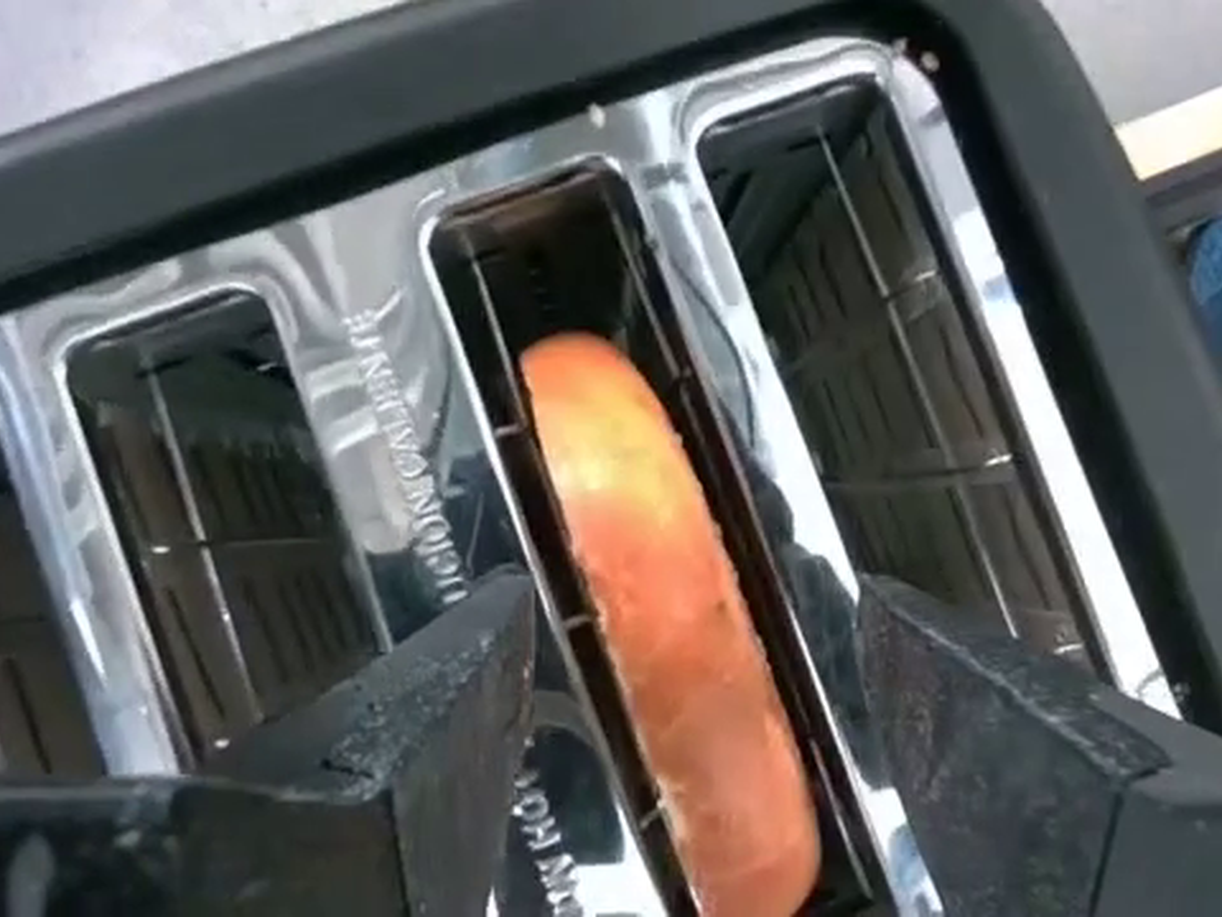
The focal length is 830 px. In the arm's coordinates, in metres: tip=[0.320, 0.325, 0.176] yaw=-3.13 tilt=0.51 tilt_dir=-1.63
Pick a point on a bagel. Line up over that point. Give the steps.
Bagel: pixel (655, 635)
Spot straight below the gripper: (693, 609)
Gap right in the picture ~ -0.006 m
Gap up in the picture ~ -0.004 m
Picture right, in the arm's axes = (cos(yaw), sin(yaw)) = (cos(-3.13), sin(-3.13)) = (-1.000, -0.012)
Picture up, in the arm's axes = (-sin(yaw), cos(yaw)) = (0.012, -1.000)
Move = gap right * picture right + gap up * picture up = -0.006 * (-1.000, -0.012) + (-0.004) * (0.012, -1.000) = (0.006, 0.004) m
Target = tip + move = (0.320, 0.325) + (0.006, 0.004) = (0.326, 0.329) m
Length of the move = sqrt(0.006**2 + 0.004**2) = 0.007 m
Lined up before moving (within 0.02 m)? 0.007 < 0.02, so yes
